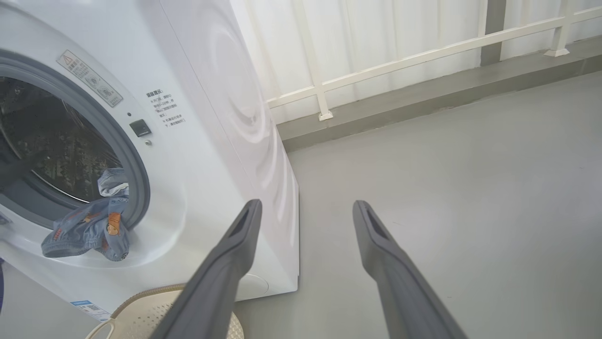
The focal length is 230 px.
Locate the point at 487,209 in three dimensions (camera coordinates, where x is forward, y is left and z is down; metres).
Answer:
(0.597, -0.494, 0.055)

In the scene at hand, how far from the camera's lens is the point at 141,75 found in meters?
0.276

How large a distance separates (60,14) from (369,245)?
39.1cm

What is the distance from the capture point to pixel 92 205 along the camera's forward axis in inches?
17.81

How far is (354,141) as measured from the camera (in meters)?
1.099

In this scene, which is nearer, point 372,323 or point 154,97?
point 154,97

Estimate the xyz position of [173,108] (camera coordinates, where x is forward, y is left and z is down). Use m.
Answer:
(0.299, 0.164, -0.104)

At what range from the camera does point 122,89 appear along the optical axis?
0.987 ft

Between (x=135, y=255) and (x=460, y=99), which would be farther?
(x=460, y=99)

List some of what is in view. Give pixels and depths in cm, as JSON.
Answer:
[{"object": "white railing", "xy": [401, 63], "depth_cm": 110.5}, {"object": "blue garment", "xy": [89, 226], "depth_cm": 42.7}]

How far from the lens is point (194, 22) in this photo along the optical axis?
1.118ft

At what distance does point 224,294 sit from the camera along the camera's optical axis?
0.067 metres

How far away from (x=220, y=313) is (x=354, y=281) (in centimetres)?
55.1

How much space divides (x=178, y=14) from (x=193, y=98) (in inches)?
4.63

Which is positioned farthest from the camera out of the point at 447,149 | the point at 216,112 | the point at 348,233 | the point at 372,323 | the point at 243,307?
the point at 447,149

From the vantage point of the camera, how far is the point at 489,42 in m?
1.024

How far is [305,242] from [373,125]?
721 mm

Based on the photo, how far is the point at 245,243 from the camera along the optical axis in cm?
8.3
